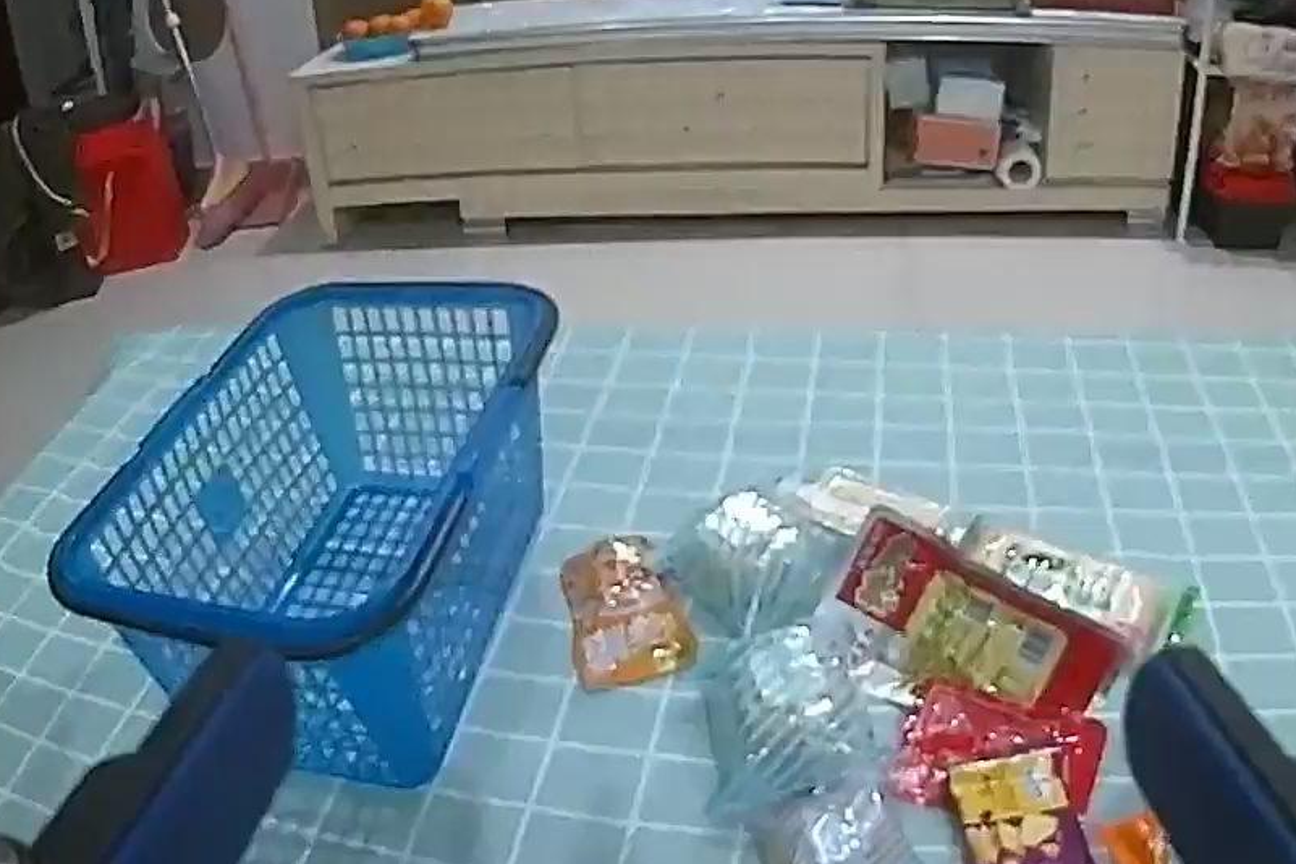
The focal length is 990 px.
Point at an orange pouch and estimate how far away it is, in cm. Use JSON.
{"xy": [626, 610], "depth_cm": 47.7}
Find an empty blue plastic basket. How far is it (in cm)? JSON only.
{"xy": [384, 691], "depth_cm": 35.2}
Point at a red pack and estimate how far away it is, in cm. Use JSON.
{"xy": [974, 618], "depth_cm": 43.2}
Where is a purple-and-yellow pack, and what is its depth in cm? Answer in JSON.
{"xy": [1023, 821], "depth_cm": 35.4}
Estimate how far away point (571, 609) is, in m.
0.49
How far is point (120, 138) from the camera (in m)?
1.80
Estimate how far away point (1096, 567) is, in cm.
47.4
